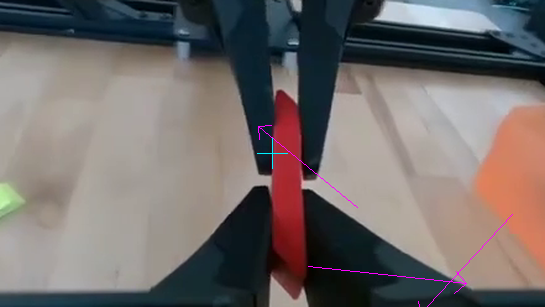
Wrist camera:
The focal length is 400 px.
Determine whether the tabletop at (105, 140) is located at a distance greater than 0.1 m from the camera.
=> Yes.
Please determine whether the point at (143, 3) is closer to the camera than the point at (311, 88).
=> No.
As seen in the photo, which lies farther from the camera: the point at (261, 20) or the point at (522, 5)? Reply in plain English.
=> The point at (522, 5) is the farther one.
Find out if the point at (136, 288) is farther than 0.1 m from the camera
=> Yes.
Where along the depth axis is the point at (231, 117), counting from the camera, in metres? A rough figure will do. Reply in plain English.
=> Approximately 0.33 m.
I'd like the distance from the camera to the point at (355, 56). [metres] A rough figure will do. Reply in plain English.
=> About 0.43 m from the camera.
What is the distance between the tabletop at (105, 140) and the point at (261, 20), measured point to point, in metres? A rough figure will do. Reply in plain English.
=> Around 0.21 m.
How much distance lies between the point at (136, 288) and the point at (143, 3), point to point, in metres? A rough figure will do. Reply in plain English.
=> Estimated: 0.31 m.
